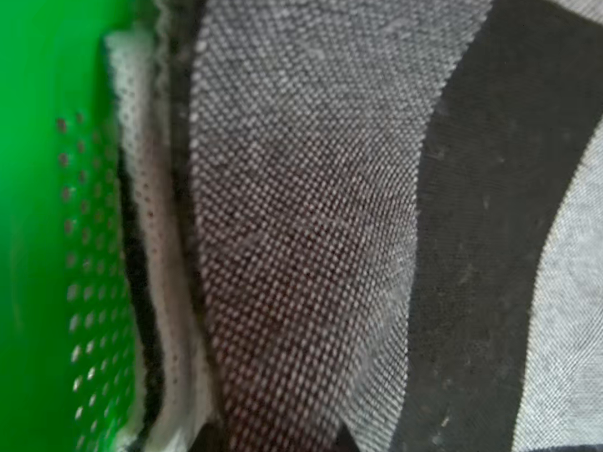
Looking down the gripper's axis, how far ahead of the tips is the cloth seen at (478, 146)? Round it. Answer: Approximately 5 cm.
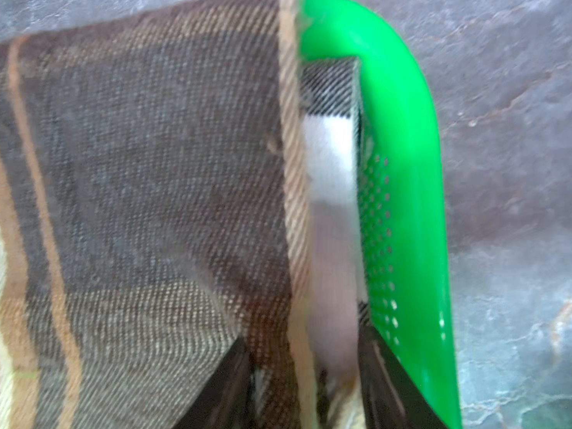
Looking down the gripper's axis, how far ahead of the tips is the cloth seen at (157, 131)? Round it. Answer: Approximately 3 cm.
